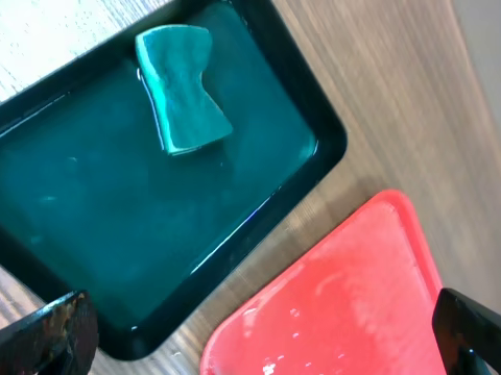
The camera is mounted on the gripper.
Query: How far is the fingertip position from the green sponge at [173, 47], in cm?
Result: 20.9 cm
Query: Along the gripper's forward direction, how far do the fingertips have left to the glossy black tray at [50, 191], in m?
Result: 0.143 m
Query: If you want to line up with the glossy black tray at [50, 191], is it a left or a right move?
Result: left
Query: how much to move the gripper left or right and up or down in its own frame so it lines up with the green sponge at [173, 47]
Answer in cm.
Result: 6.5 cm to the left; 5.7 cm up
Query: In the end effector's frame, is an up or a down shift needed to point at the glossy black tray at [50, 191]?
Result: down
